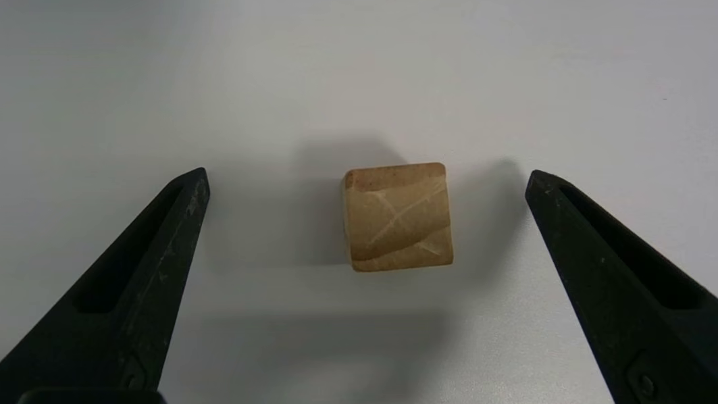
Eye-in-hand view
farther from lens, the little tan cube located at (398, 217) or the point at (467, 5)	the point at (467, 5)
the white table located at (332, 71) depth (from camera)	140 mm
estimated 3D distance, the white table located at (332, 71) to the little tan cube located at (398, 217)	58 mm
distance from camera to the point at (238, 354)	133 mm
deeper of the point at (93, 157) and the point at (587, 289)	the point at (93, 157)
